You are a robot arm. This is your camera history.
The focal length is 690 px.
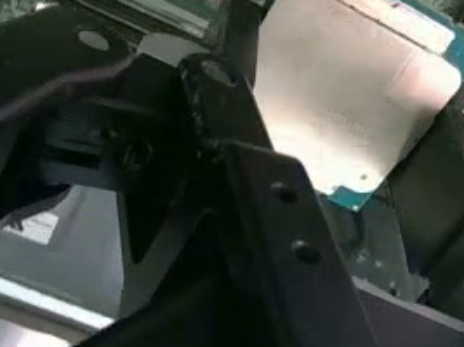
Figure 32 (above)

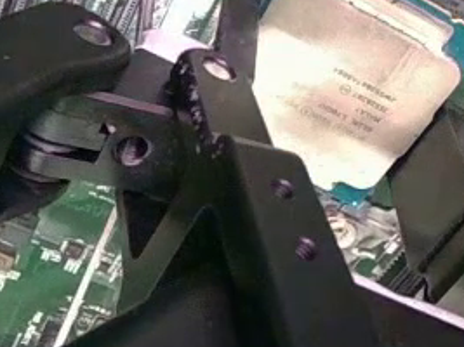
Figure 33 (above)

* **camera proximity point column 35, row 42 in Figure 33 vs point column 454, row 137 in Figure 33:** point column 35, row 42 in Figure 33
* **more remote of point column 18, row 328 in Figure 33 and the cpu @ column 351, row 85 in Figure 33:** point column 18, row 328 in Figure 33
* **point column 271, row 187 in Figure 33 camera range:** 8.7 cm
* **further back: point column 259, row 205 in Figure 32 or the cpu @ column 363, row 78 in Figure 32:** the cpu @ column 363, row 78 in Figure 32
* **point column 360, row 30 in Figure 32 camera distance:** 13.4 cm
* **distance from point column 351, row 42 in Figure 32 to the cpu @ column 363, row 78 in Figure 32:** 0.9 cm
